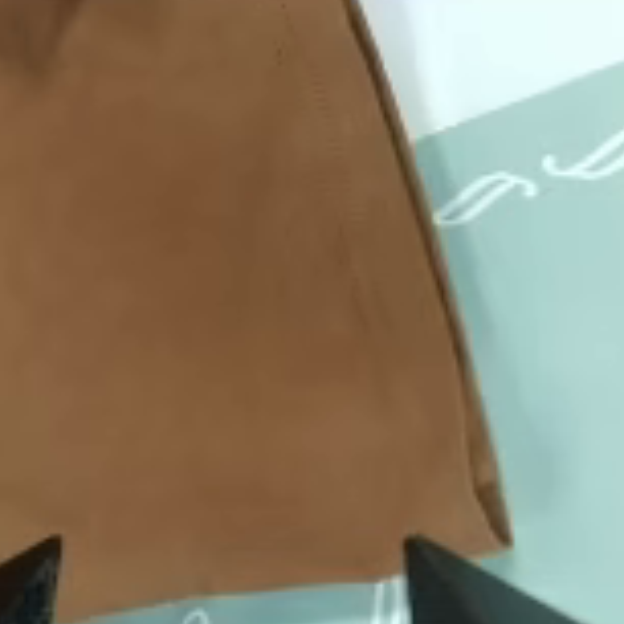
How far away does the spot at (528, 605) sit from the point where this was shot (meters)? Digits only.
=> 0.158
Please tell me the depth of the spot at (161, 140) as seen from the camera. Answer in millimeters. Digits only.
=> 276
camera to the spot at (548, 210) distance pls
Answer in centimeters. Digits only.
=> 23.6
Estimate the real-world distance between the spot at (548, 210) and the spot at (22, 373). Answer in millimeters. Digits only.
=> 174
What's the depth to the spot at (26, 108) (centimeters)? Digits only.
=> 29.6
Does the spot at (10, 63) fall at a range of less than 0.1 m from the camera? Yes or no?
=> no
